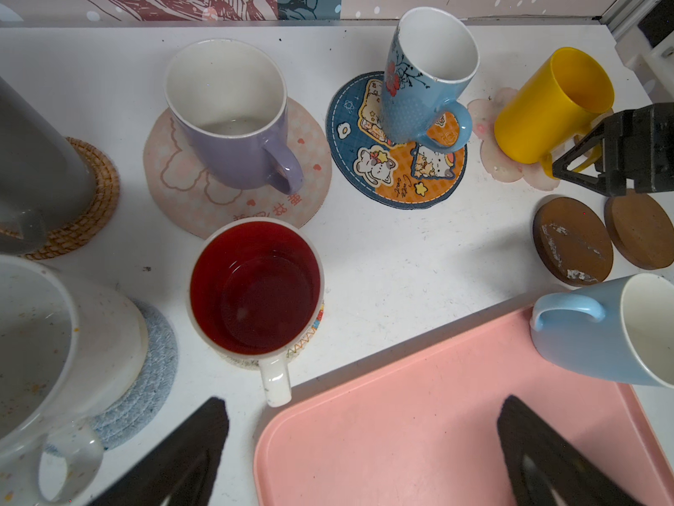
**Question:** If the robot must leave behind whichever item appears nearer the top of the photo, which of the yellow cup at (544, 99) or the scuffed brown disc at (571, 239) does it take?
**Answer:** The scuffed brown disc

**Question:** Would pushing the yellow cup at (544, 99) toward the gripper mean moving it leftward in the camera's view?
**Answer:** Yes

